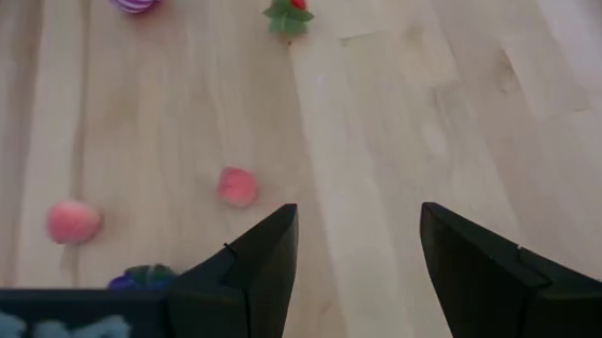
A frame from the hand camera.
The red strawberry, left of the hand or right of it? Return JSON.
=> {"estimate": "left"}
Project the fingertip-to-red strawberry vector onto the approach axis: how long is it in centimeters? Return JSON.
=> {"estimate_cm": 23.4}
